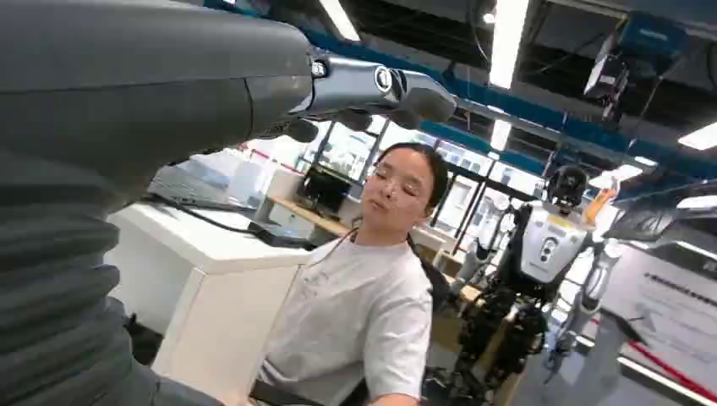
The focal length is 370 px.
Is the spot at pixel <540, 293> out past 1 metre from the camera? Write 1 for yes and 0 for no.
1
